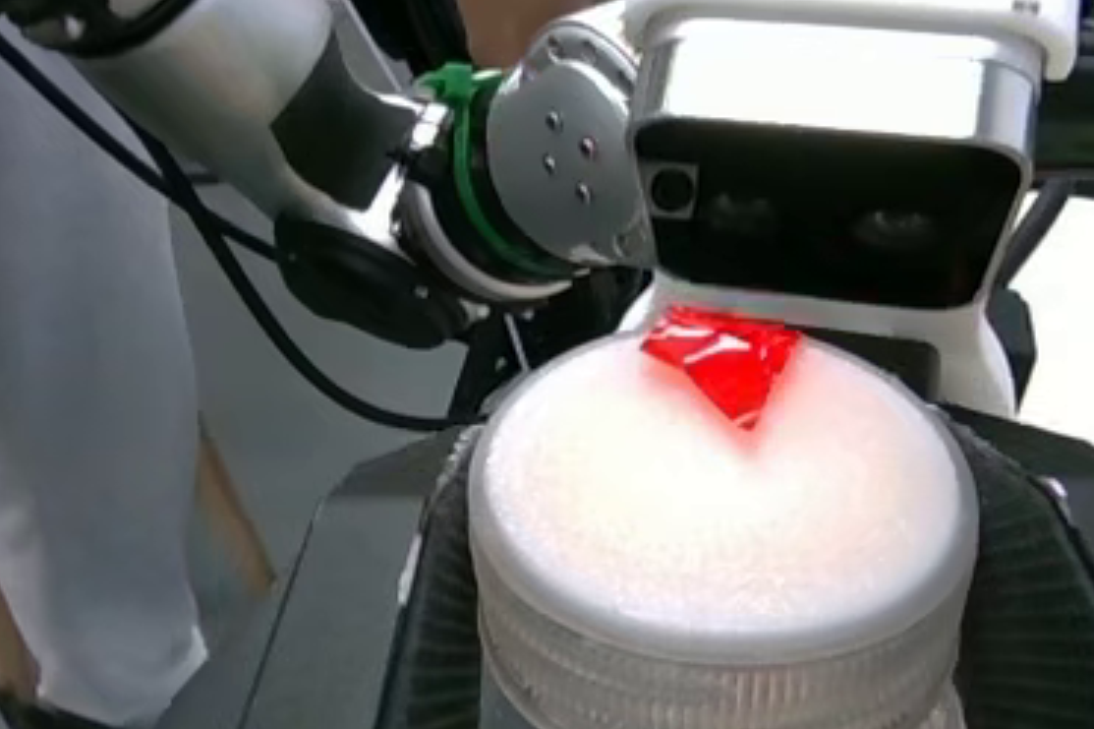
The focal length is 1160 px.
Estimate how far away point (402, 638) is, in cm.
6.7
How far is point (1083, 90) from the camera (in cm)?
13.6
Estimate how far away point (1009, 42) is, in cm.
11.1
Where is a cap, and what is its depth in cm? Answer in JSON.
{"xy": [718, 597], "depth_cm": 7.4}
